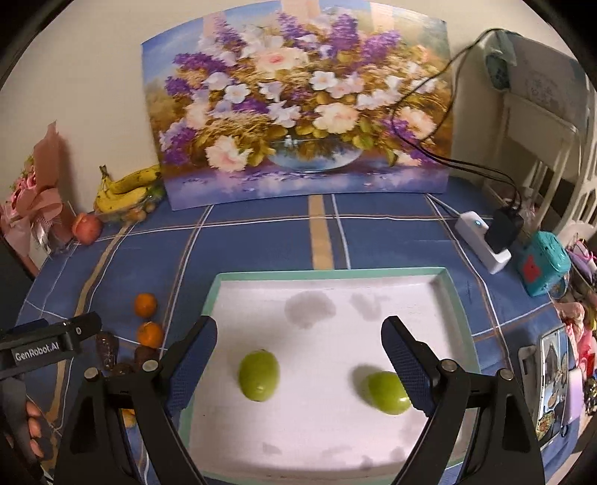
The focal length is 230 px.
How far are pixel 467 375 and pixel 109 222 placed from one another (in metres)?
0.647

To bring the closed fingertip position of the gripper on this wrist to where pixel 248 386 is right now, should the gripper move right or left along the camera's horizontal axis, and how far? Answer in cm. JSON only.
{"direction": "left", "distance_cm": 4.3}

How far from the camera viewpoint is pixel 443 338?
0.209 meters

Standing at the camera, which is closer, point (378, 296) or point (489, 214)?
point (378, 296)

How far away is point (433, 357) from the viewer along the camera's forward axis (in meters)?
0.069

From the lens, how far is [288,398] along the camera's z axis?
0.618 feet

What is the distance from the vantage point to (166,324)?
0.251m

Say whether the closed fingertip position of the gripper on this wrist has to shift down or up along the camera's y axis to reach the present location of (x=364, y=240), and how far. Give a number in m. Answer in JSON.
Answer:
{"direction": "up", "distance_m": 0.059}

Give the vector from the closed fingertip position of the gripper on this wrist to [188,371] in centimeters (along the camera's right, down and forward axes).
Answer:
(-4.3, 0.8, -5.6)

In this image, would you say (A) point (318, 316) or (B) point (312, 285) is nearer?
(A) point (318, 316)

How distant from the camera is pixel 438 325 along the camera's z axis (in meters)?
0.220

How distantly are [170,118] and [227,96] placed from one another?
0.116 metres

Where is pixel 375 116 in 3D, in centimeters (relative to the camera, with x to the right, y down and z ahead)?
(13.3, -23.6, 32.0)

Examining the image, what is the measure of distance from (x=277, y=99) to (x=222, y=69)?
0.113m

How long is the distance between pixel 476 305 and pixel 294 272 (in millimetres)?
244

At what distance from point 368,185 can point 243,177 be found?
0.751 ft

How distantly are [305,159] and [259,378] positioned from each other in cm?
33.8

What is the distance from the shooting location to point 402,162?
363mm

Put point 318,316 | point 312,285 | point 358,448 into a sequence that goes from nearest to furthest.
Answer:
point 358,448 < point 318,316 < point 312,285

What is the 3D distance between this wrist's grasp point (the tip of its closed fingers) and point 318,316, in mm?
124

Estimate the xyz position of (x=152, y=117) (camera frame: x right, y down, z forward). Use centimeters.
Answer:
(-27.4, -26.2, 30.8)

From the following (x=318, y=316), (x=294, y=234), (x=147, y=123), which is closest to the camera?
(x=318, y=316)

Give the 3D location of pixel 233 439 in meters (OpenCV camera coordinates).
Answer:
(-0.061, 0.175, 0.159)

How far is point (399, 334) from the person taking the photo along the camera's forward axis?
3.35 inches

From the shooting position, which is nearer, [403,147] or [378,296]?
[378,296]

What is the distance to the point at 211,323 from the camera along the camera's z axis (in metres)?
0.099

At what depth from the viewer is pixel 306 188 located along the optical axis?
1.318 feet
